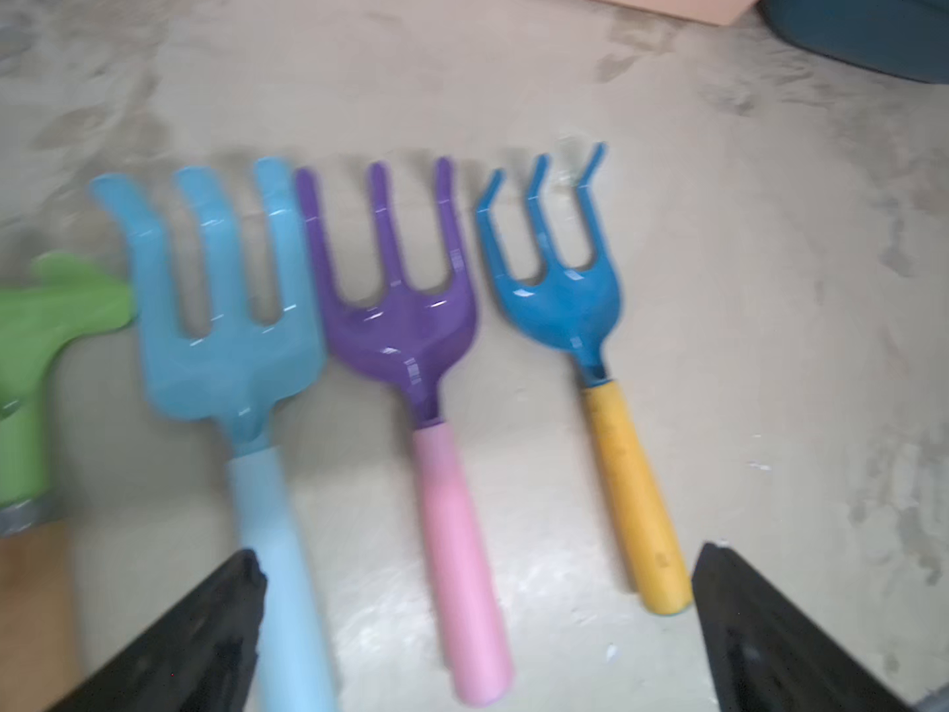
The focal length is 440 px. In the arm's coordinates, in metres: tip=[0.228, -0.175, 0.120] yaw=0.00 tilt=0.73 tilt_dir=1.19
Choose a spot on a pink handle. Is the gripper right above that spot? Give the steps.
Pink handle: pixel (474, 634)
Where the gripper would land: (413, 494)
Gap right in the image ≈ 0.023 m
Gap up in the image ≈ -0.047 m
Image right, in the arm's axes = (cos(yaw), sin(yaw)) = (cos(0.00), sin(0.00)) = (1.000, 0.000)
Image up, in the arm's axes = (-sin(yaw), cos(yaw)) = (0.000, 1.000)
Move = gap right × image right + gap up × image up = 0.023 × (1.000, 0.000) + (-0.047) × (0.000, 1.000) = (0.023, -0.047) m
Goal = tip + move = (0.228, -0.175) + (0.023, -0.047) = (0.251, -0.222) m
Distance to move = √(0.023² + (-0.047)²) = 0.052 m
Lined up (within 0.02 m)? 0.052 ≥ 0.02, so no
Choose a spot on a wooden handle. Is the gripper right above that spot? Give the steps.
Wooden handle: pixel (28, 648)
Where the gripper would land: (413, 494)
Gap right in the image ≈ -0.118 m
Gap up in the image ≈ -0.034 m
Image right, in the arm's axes = (cos(yaw), sin(yaw)) = (cos(0.00), sin(0.00)) = (1.000, 0.000)
Image up, in the arm's axes = (-sin(yaw), cos(yaw)) = (0.000, 1.000)
Move = gap right × image right + gap up × image up = -0.118 × (1.000, 0.000) + (-0.034) × (0.000, 1.000) = (-0.118, -0.034) m
Goal = tip + move = (0.228, -0.175) + (-0.118, -0.034) = (0.110, -0.209) m
Distance to move = √((-0.118)² + (-0.034)²) = 0.123 m
Lined up (within 0.02 m)? 0.123 ≥ 0.02, so no
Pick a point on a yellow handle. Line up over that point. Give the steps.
Yellow handle: pixel (641, 518)
Where the gripper would land: (413, 494)
Gap right in the image ≈ 0.102 m
Gap up in the image ≈ -0.013 m
Image right, in the arm's axes = (cos(yaw), sin(yaw)) = (cos(0.00), sin(0.00)) = (1.000, 0.000)
Image up, in the arm's axes = (-sin(yaw), cos(yaw)) = (0.000, 1.000)
Move = gap right × image right + gap up × image up = 0.102 × (1.000, 0.000) + (-0.013) × (0.000, 1.000) = (0.102, -0.013) m
Goal = tip + move = (0.228, -0.175) + (0.102, -0.013) = (0.330, -0.188) m
Distance to move = √(0.102² + (-0.013)²) = 0.103 m
Lined up before the move (within 0.02 m)? 0.103 ≥ 0.02, so no
